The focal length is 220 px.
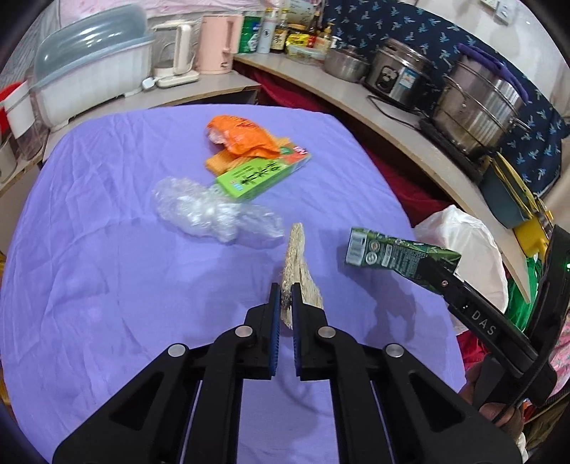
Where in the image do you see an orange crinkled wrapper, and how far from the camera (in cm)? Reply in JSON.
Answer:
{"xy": [242, 134], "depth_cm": 27.6}

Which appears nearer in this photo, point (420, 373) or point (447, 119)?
point (420, 373)

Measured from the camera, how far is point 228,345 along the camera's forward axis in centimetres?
6.7

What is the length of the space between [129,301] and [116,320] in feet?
0.08

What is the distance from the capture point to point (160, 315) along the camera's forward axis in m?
0.17

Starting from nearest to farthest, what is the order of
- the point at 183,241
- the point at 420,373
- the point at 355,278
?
the point at 420,373
the point at 183,241
the point at 355,278

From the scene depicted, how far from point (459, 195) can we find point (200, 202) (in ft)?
1.76

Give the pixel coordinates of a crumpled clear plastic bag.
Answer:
(210,212)

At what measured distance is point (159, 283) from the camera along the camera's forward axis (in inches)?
7.29

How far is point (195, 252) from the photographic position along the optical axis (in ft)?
0.71

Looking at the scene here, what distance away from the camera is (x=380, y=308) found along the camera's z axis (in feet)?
0.77

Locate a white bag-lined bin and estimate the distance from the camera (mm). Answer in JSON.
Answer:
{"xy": [463, 232], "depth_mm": 391}

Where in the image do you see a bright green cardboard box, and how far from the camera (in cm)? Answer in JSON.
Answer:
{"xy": [262, 177], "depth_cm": 26.5}

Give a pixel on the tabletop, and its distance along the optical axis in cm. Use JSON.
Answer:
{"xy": [107, 250], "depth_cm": 18.3}

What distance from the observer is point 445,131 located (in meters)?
0.51

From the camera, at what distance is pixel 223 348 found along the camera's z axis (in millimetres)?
65

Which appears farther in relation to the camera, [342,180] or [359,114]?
[359,114]

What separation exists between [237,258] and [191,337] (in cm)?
9.4

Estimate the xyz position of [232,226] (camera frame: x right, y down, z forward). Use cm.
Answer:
(-5.4, -0.6, 21.7)

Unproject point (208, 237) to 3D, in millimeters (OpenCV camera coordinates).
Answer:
(-85, 6, 229)

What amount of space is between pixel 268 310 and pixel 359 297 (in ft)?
0.58

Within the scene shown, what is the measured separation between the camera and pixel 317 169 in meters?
0.35

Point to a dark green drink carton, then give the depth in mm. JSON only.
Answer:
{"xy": [399, 255], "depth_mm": 192}
